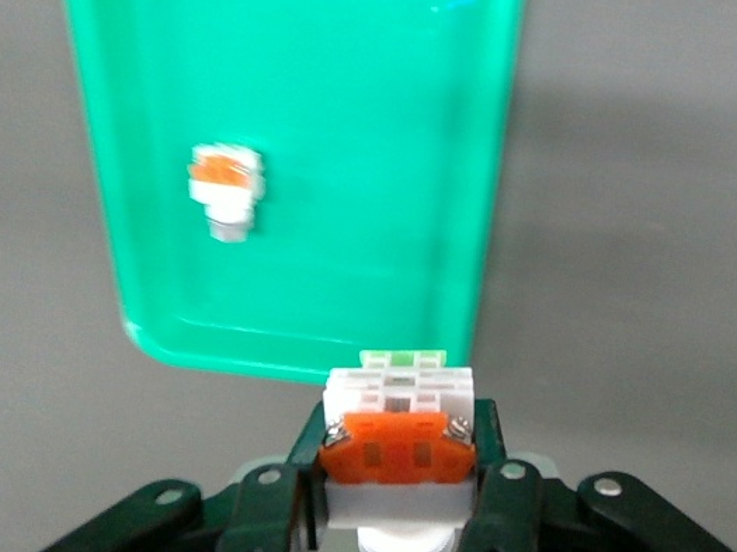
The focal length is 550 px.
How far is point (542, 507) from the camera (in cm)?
10.9
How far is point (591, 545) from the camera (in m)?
0.104
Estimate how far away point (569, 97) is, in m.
0.353
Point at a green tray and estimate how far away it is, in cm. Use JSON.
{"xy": [334, 40], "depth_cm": 34.5}
